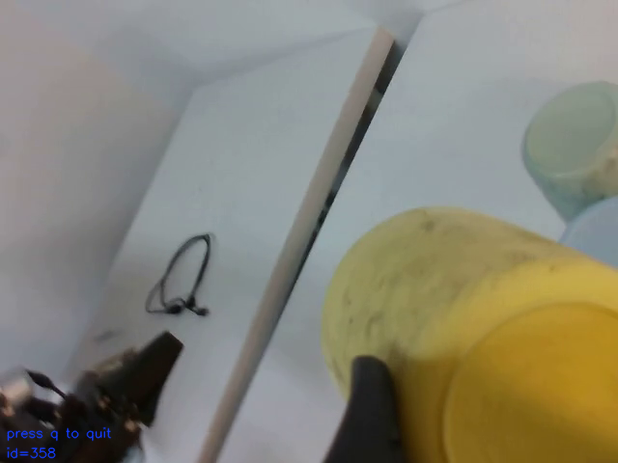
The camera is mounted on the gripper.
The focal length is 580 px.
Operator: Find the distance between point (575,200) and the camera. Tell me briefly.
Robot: Depth: 0.295m.
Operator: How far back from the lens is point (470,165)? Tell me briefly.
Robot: Around 0.545m.
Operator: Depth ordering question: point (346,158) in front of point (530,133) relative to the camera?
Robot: nope
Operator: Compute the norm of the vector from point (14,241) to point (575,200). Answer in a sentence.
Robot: They're about 1.240m apart.
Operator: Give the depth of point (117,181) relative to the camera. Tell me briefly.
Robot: 1.373m.
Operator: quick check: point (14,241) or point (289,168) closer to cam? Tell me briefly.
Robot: Point (289,168), it seems.
